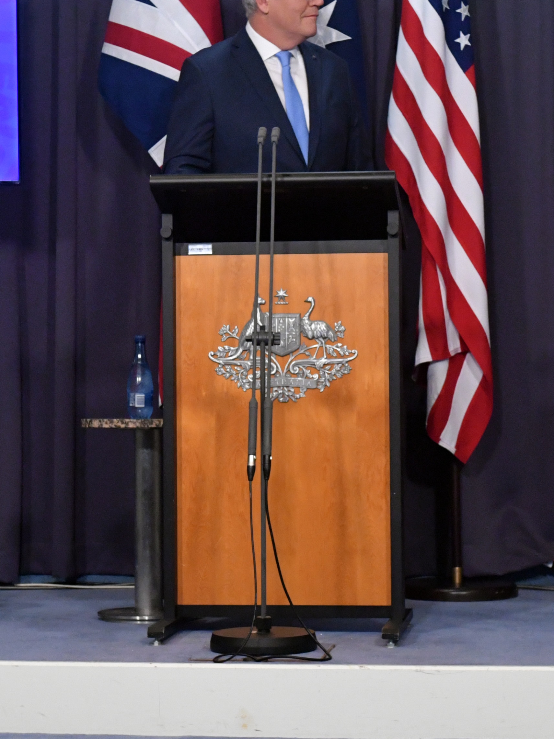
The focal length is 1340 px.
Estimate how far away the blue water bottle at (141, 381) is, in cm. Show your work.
Edges: (141, 335), (141, 419)
Physical size ≈ 22.7 cm
Size in pixels = 419 - 335 = 84 px
Depth = focal length · physical size / size in pixels = 1340 · 22.7 / 84 = 362.1 cm
